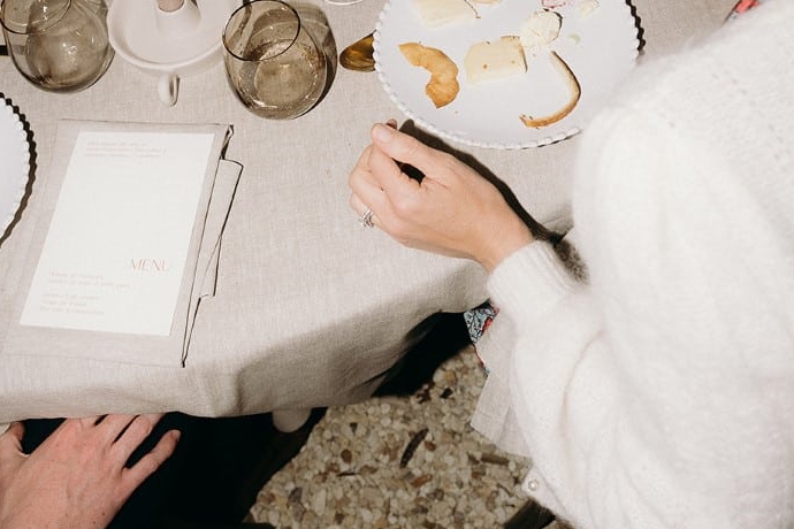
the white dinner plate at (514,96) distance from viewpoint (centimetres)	89
